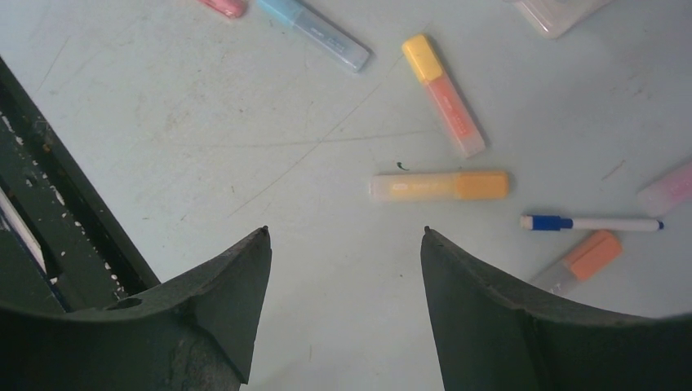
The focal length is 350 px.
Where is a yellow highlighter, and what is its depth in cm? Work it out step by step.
Location: (469, 185)
Endpoints: (370, 187), (508, 185)
Size in the image = √((508 - 370)² + (187 - 185)²) = 138 px
True size ≈ 11.5 cm
Distance from the camera = focal length × true size / size in the image = 350 × 11.5 / 138 = 29.2 cm
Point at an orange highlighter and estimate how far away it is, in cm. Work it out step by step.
Location: (416, 48)
Endpoints: (411, 38), (475, 153)
Size in the image = √((475 - 411)² + (153 - 38)²) = 132 px
True size ≈ 11.4 cm
Distance from the camera = focal length × true size / size in the image = 350 × 11.4 / 132 = 30.2 cm
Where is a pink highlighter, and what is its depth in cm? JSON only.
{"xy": [669, 191], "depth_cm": 28.2}
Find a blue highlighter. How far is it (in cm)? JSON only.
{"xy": [299, 18], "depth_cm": 31.8}
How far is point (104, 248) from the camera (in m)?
0.350
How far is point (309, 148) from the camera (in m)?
0.329
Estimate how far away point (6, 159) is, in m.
0.364
